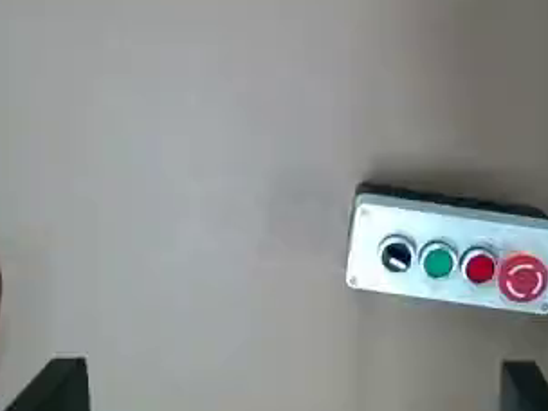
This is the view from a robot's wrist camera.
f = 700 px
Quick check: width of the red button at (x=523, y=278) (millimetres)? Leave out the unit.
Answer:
38
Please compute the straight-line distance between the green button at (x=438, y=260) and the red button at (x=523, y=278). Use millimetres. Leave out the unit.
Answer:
67
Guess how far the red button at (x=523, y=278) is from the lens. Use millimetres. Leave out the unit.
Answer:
543
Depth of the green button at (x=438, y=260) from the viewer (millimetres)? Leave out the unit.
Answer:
549
